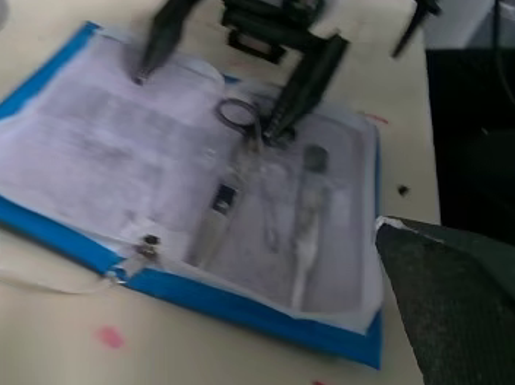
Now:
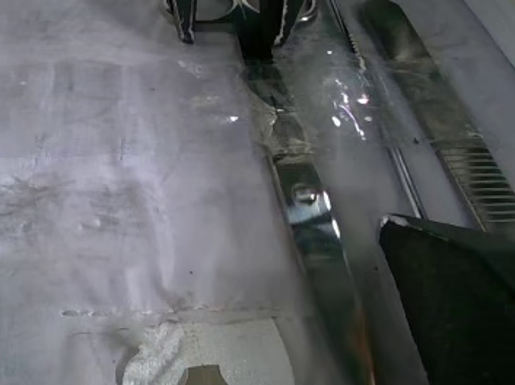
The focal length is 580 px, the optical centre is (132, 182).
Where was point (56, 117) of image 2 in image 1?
[141, 130]
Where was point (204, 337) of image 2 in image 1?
[160, 229]
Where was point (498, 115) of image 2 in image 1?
[334, 211]
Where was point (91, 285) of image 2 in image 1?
[127, 194]
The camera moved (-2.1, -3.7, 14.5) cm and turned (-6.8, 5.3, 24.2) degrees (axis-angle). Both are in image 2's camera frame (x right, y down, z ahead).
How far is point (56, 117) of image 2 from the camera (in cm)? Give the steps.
Same point in image 1: (141, 130)
Lens distortion: small
Corrected for the turn = (141, 130) rotated by (6.8, -5.3, -24.2) degrees = (51, 73)
Shift in y = 73 - 117 = -44 px
Pixels from centre = 73 - 182 = -109 px
Depth = (focal length * move down - pixels from centre * move ahead) / shift = (580 * (-3.7) - (-109) * 14.5) / (-44) = (-2146 - (-1580.5)) / (-44) = -565.5 / (-44) = 12.9 cm
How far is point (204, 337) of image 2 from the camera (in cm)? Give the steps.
Same point in image 1: (160, 229)
Lens distortion: small
Corrected for the turn = (160, 229) rotated by (6.8, -5.3, -24.2) degrees = (110, 158)
Shift in y = 158 - 337 = -179 px
Pixels from centre = 158 - 182 = -24 px
Depth = (focal length * move down - pixels from centre * move ahead) / shift = (580 * (-3.7) - (-24) * 14.5) / (-179) = (-2146 - (-348)) / (-179) = -1798 / (-179) = 10.0 cm
